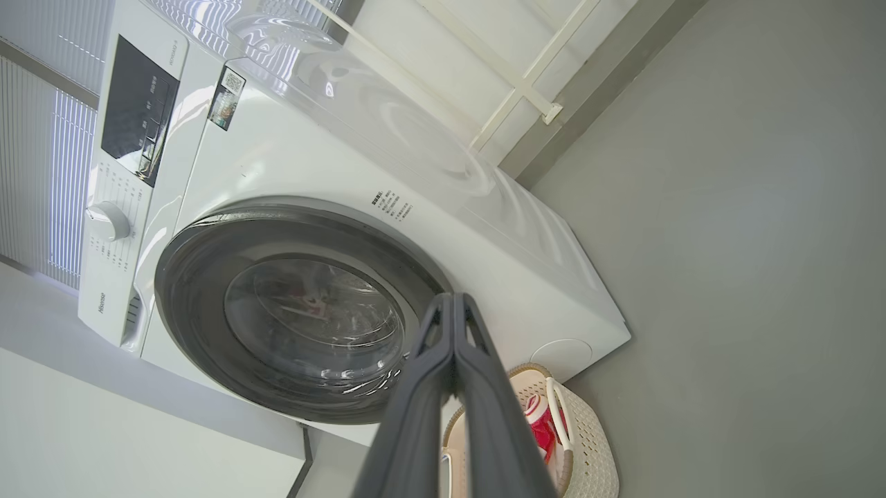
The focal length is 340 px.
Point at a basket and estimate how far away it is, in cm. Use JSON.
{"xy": [589, 478], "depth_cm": 43.4}
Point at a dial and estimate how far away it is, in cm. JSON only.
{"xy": [106, 218], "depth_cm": 46.0}
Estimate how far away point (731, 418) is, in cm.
42.7
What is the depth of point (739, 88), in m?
0.68
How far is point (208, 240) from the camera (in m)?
0.43
